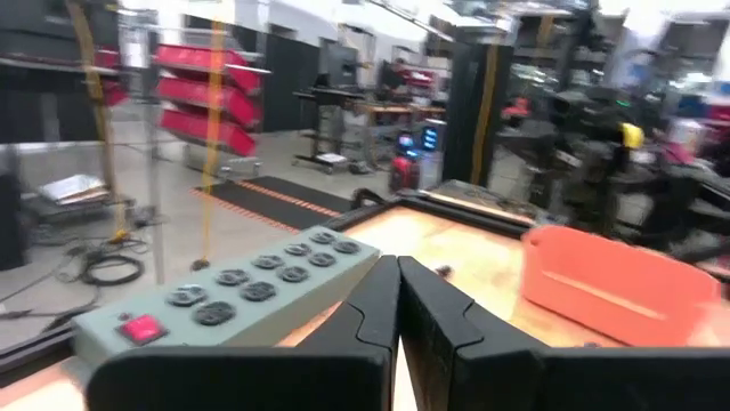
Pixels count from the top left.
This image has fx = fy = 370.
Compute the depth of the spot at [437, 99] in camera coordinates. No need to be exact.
472 cm from the camera.
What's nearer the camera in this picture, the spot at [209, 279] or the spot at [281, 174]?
The spot at [209, 279].
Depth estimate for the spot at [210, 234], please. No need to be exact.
Its depth is about 240 cm.
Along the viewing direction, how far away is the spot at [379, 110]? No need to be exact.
Its depth is about 450 cm.
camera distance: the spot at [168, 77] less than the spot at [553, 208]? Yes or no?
No
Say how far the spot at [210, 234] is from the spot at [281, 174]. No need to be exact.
Just about 169 cm.
